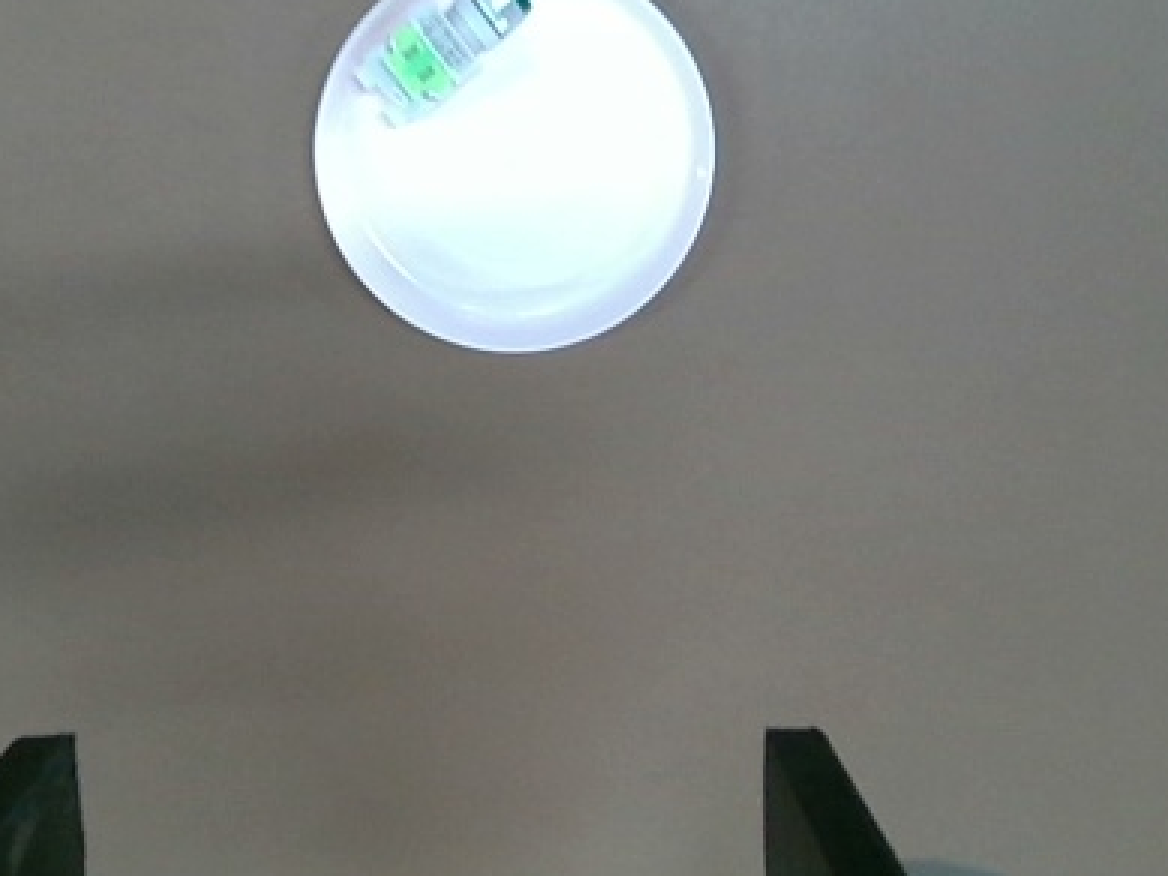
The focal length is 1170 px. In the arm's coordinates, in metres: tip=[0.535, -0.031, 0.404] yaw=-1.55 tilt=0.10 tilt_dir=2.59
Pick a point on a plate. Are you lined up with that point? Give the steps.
Plate: pixel (514, 220)
Where the gripper would land: (514, 288)
Error right in the image ≈ 0.001 m
Error up in the image ≈ 0.033 m
Image right, in the arm's axes = (cos(yaw), sin(yaw)) = (cos(-1.55), sin(-1.55)) = (0.021, -1.000)
Image up, in the arm's axes = (-sin(yaw), cos(yaw)) = (1.000, 0.021)
Move = error right × image right + error up × image up = 0.001 × (0.021, -1.000) + 0.033 × (1.000, 0.021) = (0.033, 0.000) m
New position = tip + move = (0.535, -0.031) + (0.033, 0.000) = (0.568, -0.031) m
Distance to move = √(0.033² + 0.000²) = 0.033 m
Lined up (within 0.02 m)? 0.033 ≥ 0.02, so no
